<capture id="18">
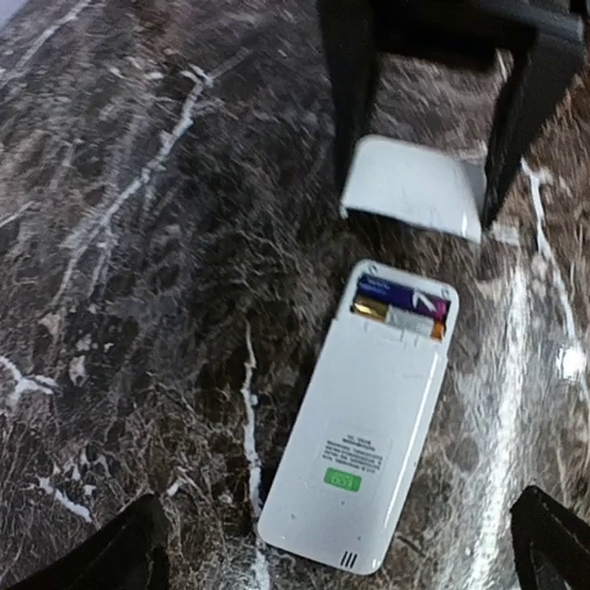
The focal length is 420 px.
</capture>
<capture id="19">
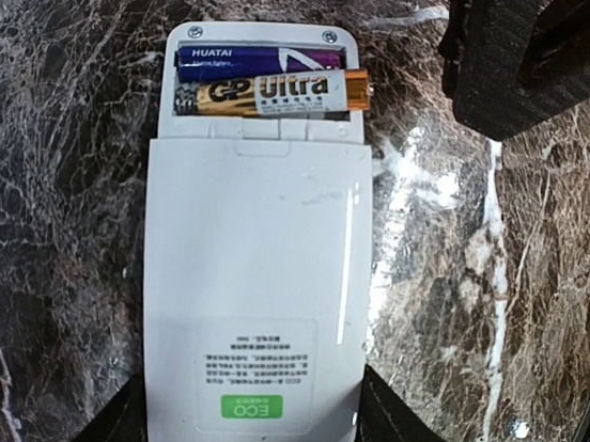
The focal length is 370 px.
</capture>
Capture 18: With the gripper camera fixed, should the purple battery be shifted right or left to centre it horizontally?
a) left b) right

a)

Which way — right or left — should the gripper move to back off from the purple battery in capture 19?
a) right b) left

a)

